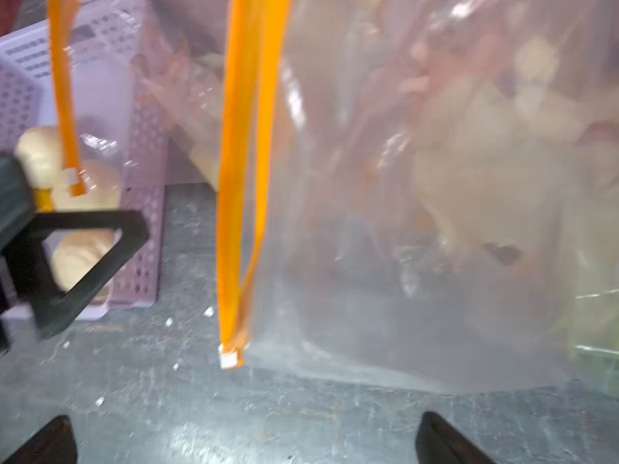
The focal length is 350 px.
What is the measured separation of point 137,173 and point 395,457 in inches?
13.22

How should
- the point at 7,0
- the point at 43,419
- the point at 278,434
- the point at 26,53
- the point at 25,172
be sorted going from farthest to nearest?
the point at 7,0 → the point at 26,53 → the point at 43,419 → the point at 278,434 → the point at 25,172

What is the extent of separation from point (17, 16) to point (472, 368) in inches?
33.25

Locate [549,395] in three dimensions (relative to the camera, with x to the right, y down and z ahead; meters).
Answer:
(0.170, 0.112, 0.290)

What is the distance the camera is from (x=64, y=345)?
36.8 centimetres

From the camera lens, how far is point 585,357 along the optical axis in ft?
0.960

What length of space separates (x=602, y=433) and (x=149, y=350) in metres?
0.378

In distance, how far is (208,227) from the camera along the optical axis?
1.221ft

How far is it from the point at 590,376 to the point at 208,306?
1.017 feet

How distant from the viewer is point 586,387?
11.35 inches

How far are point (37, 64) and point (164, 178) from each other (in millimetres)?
277

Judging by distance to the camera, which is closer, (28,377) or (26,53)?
(28,377)

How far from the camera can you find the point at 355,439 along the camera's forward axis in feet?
0.991

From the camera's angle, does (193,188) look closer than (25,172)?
No

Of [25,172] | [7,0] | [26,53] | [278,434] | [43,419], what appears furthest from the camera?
[7,0]

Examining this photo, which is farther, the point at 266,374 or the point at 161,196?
the point at 161,196

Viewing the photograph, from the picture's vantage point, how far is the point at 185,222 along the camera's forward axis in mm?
378

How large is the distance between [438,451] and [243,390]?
0.270 meters

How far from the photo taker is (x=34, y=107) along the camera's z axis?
44.9cm

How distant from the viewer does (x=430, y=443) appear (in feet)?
0.310

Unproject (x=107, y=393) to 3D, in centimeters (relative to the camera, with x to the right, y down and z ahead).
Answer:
(-22.4, 16.7, 34.6)

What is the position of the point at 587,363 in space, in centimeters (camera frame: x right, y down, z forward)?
(19.4, 8.9, 29.2)

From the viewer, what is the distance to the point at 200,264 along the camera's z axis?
14.32 inches
